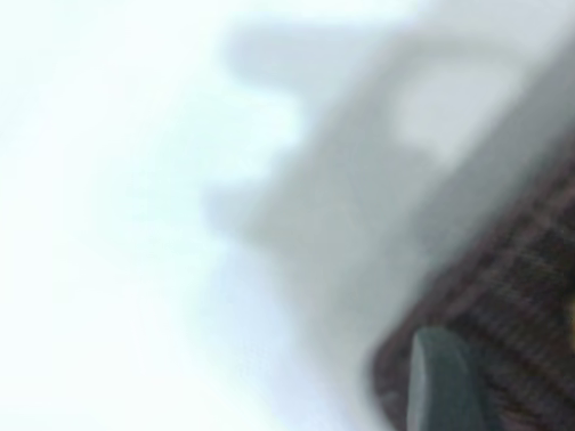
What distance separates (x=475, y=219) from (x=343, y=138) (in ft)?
0.273

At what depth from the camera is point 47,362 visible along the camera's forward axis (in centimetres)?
40.9

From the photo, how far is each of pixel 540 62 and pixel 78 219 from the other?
0.854 feet

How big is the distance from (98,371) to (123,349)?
0.068ft

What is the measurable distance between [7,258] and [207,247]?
0.114 metres

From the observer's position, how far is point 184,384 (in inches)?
16.04

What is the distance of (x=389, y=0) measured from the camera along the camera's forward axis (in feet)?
1.176

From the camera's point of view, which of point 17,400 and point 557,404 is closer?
point 557,404

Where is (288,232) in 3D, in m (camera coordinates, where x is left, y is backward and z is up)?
(0.000, -0.386, -0.009)

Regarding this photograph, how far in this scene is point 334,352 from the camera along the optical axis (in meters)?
0.399

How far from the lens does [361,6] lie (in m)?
0.359

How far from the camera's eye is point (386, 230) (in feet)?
1.260

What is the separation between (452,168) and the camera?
376 millimetres

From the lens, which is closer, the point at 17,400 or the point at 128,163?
the point at 128,163

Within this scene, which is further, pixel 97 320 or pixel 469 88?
pixel 97 320

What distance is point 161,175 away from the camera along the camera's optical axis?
383mm

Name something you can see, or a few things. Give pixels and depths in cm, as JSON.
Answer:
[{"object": "black basket", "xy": [524, 302], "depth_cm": 36.1}]

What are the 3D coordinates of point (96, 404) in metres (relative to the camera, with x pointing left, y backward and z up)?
(0.113, -0.413, -0.112)
